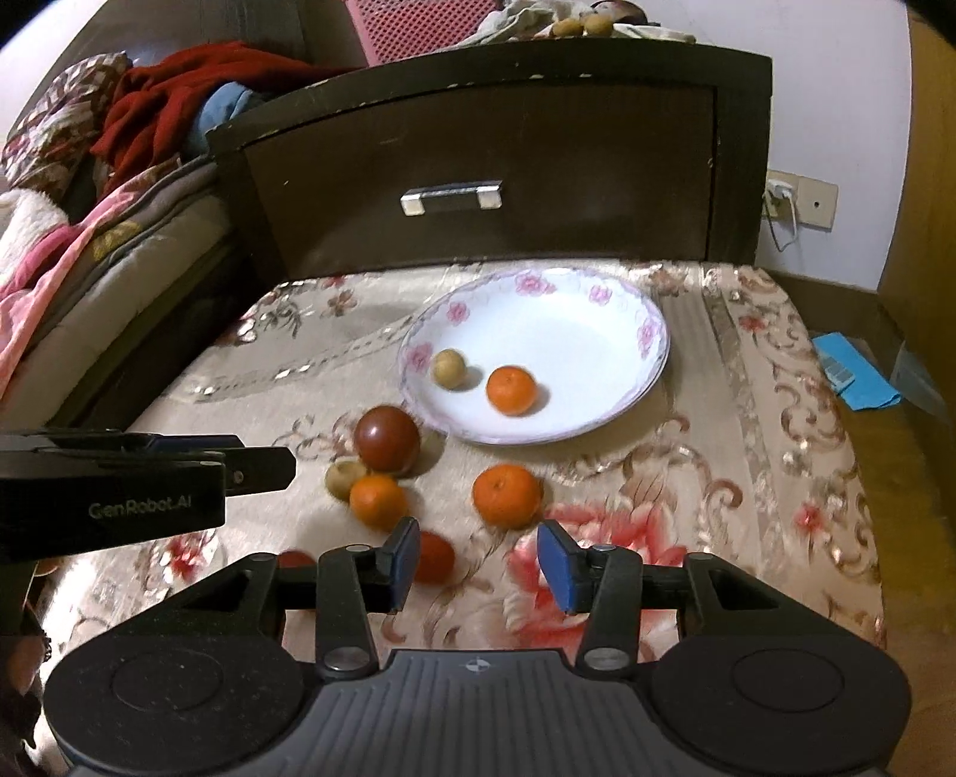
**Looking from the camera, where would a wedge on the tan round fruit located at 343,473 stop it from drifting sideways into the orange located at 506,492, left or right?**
right

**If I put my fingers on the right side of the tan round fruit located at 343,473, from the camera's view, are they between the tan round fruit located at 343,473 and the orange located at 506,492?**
yes

